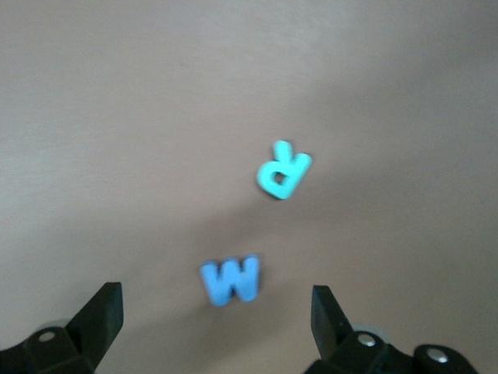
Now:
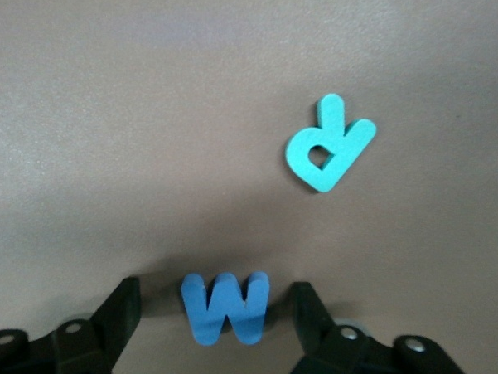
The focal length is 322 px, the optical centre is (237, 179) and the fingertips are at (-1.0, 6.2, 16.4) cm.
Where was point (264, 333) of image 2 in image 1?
[258, 293]
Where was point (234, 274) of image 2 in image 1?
[235, 257]
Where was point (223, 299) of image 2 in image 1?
[229, 273]
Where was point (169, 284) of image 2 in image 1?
[191, 267]
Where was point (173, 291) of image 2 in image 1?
[194, 272]
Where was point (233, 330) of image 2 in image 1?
[236, 294]
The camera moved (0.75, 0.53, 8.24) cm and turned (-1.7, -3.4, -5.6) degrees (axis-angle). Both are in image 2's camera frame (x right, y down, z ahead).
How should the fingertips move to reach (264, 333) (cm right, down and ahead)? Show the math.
Match in image 1: (258, 293)
Lens distortion: small
With the camera's turn undone = (258, 293) rotated by (1.7, 3.4, 5.6) degrees = (266, 285)
Disparity in y = 285 − 333 = -48 px
Pixels from centre = 285 − 179 = 106 px
Depth = (focal length × move down − pixels from centre × move ahead) ÷ disparity = (322 × 0.53 − 106 × 8.24) ÷ (-48) = (170.66 − 873.44) ÷ (-48) = -702.78 ÷ (-48) = 14.6 cm
Right of the camera = (x − centre x) × depth ÷ focal length = (264 − 237) × 14.6 ÷ 322 = 1.2 cm
Down from the camera = (y − centre y) × depth ÷ focal length = (333 − 179) × 14.6 ÷ 322 = 7.0 cm
Offset = (right, down, depth) − fingertips = (1.2, 7.0, 14.6) − (-1.0, 6.2, 16.4) = (2.2, 0.8, -1.8) cm
Is that point where the fingertips would close? maybe
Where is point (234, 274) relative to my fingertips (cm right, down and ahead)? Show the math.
Match in image 1: (235, 257)
Lens distortion: small
With the camera's turn undone = (235, 257) rotated by (1.7, 3.4, 5.6) degrees = (247, 247)
Disparity in y = 247 − 274 = -27 px
Pixels from centre = 247 − 179 = 68 px
Depth = (focal length × move down − pixels from centre × move ahead) ÷ disparity = (322 × 0.53 − 68 × 8.24) ÷ (-27) = (170.66 − 560.32) ÷ (-27) = -389.66 ÷ (-27) = 14.4 cm
Right of the camera = (x − centre x) × depth ÷ focal length = (234 − 237) × 14.4 ÷ 322 = -0.1 cm
Down from the camera = (y − centre y) × depth ÷ focal length = (274 − 179) × 14.4 ÷ 322 = 4.2 cm
Offset = (right, down, depth) − fingertips = (-0.1, 4.2, 14.4) − (-1.0, 6.2, 16.4) = (0.9, -2.0, -2.0) cm
Is that point where the fingertips would close? no
